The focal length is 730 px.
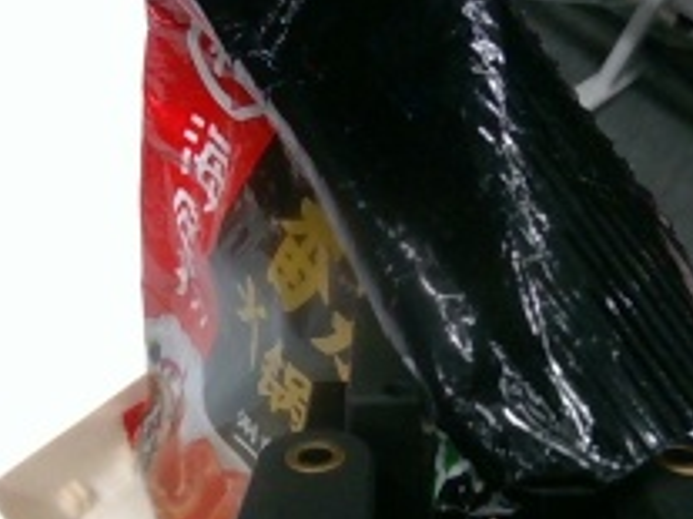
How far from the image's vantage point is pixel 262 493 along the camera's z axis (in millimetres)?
67

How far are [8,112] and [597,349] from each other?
392 millimetres

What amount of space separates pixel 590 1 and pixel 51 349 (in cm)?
190.7

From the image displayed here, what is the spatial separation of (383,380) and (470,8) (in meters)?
0.04

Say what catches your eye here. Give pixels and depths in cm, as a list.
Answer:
- packet (480, 229): 7.7 cm

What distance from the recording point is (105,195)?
14.72 inches

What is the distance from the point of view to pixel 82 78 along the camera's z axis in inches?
16.72

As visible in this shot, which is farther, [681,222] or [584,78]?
[584,78]

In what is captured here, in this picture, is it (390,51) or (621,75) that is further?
(621,75)

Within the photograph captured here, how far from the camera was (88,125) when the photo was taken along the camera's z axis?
402 millimetres

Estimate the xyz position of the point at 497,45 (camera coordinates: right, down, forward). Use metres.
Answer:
(0.016, -0.023, 0.080)

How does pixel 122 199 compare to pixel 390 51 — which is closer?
pixel 390 51

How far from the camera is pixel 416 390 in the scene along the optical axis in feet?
0.25

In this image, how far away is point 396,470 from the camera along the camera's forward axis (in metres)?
0.08

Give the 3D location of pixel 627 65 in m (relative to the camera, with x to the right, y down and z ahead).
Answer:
(0.638, -0.438, 1.647)

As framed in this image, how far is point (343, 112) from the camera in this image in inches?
3.38

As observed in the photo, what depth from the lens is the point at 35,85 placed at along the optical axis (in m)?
0.41

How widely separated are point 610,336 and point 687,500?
0.057ft
